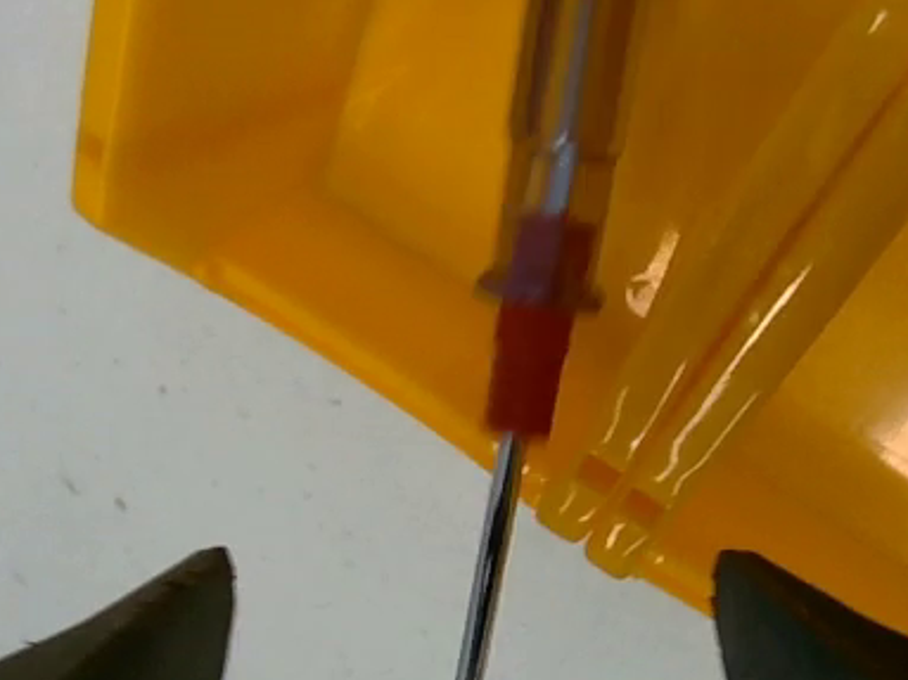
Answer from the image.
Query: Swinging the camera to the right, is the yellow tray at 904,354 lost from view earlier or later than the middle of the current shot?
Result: later
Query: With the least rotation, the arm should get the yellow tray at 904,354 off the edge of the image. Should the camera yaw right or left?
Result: left
